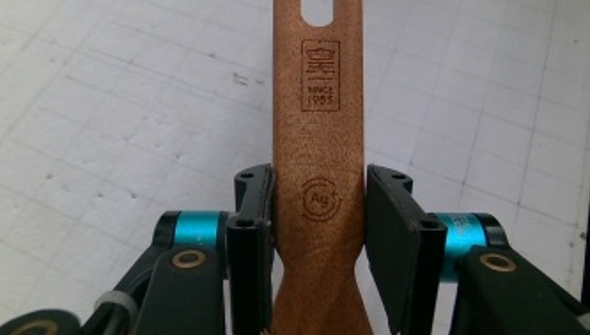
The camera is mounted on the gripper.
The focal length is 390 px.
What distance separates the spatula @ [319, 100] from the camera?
About 9.2 centimeters.
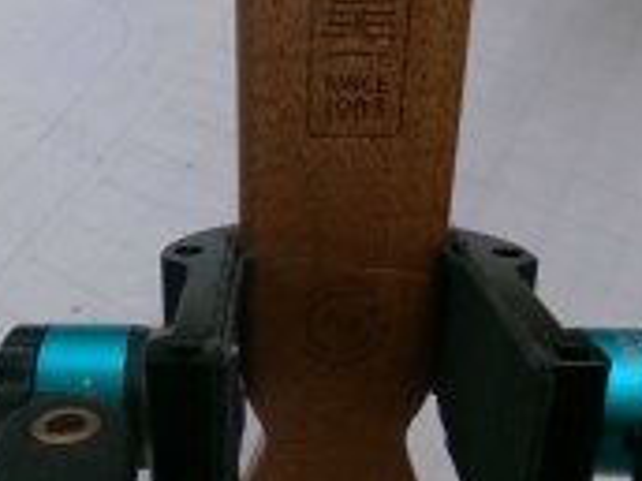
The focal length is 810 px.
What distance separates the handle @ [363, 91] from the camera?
About 8.5 centimeters.
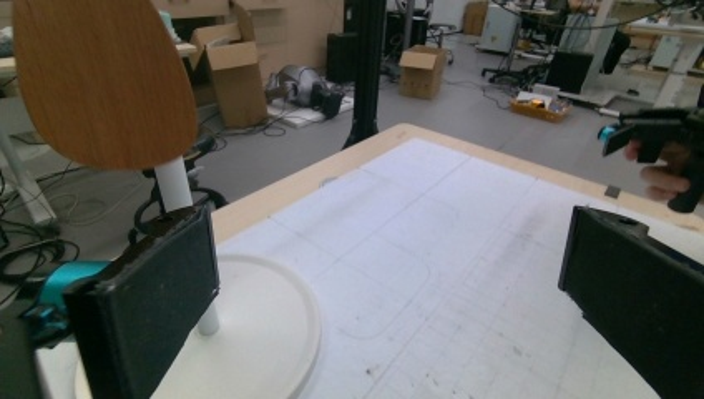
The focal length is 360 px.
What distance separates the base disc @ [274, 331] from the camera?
About 33.6 centimeters.
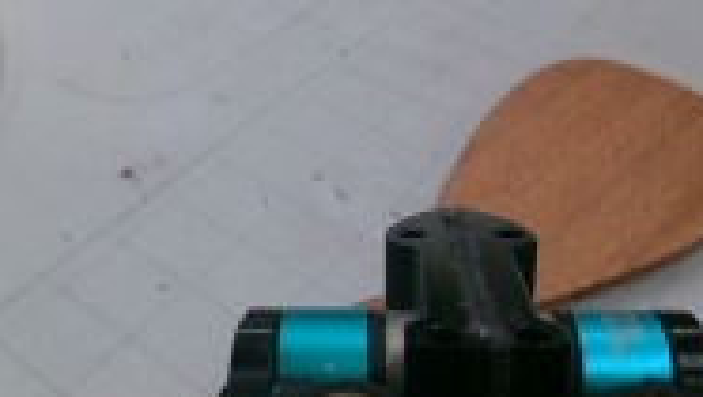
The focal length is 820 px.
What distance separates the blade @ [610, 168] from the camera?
About 23.2 centimeters.
